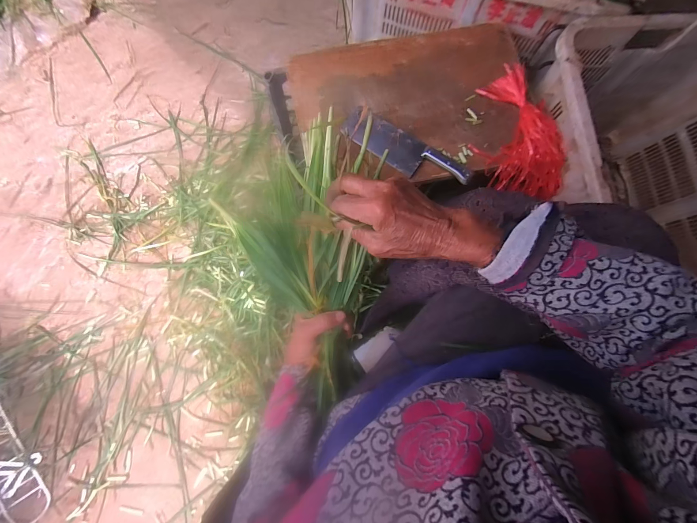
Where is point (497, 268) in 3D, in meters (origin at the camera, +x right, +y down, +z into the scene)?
(0.143, 0.007, 0.290)

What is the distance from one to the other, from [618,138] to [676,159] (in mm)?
172

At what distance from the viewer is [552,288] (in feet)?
0.93

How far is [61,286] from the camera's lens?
84.9cm

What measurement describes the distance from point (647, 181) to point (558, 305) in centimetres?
100.2

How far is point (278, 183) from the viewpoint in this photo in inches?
34.73

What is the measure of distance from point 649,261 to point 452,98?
1.759 ft

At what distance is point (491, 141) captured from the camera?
63.8 centimetres

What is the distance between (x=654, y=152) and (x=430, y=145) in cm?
78.1

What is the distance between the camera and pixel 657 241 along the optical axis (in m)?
0.38

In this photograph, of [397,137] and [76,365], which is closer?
[397,137]

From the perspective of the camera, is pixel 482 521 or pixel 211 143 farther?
pixel 211 143

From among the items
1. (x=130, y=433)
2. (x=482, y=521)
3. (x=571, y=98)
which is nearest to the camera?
(x=482, y=521)

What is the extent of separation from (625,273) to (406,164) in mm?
431

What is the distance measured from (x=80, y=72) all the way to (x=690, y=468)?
154.8cm

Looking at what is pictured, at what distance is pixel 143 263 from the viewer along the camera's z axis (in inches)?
33.85

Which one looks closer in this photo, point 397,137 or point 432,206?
point 432,206

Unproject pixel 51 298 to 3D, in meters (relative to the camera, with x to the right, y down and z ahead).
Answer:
(-0.828, 0.102, 0.845)

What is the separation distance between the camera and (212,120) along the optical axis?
3.200 feet

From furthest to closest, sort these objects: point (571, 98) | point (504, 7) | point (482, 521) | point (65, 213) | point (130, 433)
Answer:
1. point (65, 213)
2. point (130, 433)
3. point (504, 7)
4. point (571, 98)
5. point (482, 521)

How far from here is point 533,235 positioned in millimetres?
287

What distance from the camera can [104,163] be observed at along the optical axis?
3.062 feet

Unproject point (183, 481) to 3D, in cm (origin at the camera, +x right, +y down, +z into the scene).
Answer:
(-41.7, 55.6, 76.8)
